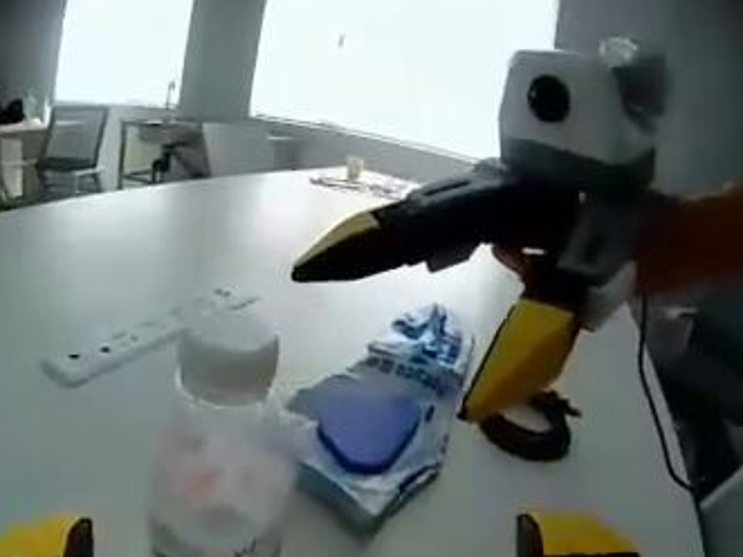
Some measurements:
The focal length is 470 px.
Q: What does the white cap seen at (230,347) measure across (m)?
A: 0.031 m
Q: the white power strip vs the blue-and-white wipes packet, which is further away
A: the white power strip
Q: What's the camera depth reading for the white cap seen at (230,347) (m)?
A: 0.140 m
